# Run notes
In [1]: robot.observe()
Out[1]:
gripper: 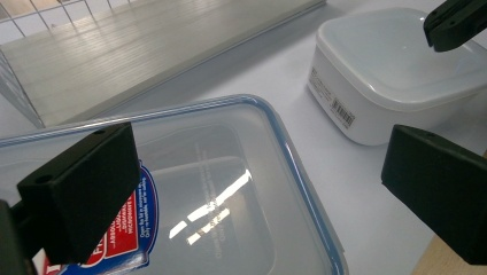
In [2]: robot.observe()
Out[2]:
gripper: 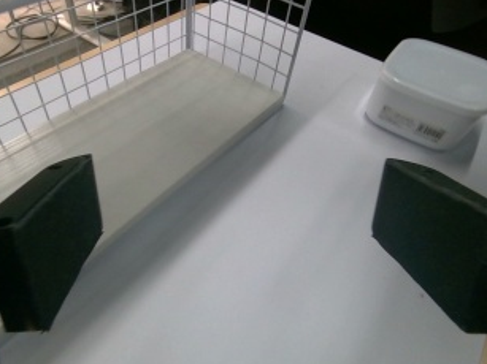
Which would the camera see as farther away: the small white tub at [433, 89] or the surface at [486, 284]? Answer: the small white tub at [433, 89]
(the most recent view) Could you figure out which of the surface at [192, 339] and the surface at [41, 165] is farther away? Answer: the surface at [41, 165]
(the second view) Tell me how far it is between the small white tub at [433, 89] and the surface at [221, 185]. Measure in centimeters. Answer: 24.3 cm
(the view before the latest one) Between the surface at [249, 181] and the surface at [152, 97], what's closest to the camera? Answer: the surface at [249, 181]
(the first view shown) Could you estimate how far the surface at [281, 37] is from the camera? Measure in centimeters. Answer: 32.0 cm
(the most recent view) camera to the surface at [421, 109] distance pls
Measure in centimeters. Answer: 38.3 cm
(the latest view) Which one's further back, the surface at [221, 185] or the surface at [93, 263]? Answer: the surface at [221, 185]
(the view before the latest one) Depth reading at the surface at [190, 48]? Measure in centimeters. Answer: 27.6 cm
